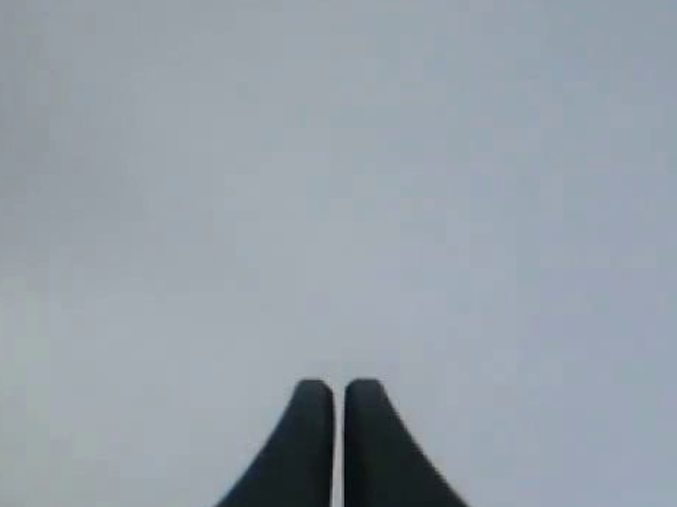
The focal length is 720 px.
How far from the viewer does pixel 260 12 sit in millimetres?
249

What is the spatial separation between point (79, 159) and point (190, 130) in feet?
0.159

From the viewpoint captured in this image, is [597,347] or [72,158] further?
[597,347]

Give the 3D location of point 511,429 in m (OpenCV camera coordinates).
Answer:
(0.095, 0.097, 0.398)

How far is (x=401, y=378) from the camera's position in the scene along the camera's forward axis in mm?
377

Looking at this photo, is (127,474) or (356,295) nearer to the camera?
(356,295)

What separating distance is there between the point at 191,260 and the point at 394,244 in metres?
0.092

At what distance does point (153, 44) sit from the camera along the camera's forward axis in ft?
0.844

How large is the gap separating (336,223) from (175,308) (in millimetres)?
95

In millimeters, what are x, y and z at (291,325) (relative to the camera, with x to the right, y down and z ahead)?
(-23, 35, 351)

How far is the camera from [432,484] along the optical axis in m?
0.085

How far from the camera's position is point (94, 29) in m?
0.254

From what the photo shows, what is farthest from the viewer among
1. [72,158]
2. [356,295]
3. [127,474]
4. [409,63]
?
[127,474]

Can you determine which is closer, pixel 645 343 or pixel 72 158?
pixel 72 158

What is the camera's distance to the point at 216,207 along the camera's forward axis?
0.306 m

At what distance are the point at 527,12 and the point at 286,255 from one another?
0.146 m

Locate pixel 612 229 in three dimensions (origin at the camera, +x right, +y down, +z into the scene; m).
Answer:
(0.113, -0.010, 0.297)

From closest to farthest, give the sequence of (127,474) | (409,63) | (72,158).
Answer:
(409,63)
(72,158)
(127,474)

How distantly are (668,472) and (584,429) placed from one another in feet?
0.153

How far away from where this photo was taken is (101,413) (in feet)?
1.337

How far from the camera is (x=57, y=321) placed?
354 millimetres

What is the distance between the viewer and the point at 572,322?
337 millimetres

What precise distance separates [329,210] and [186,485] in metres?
0.249
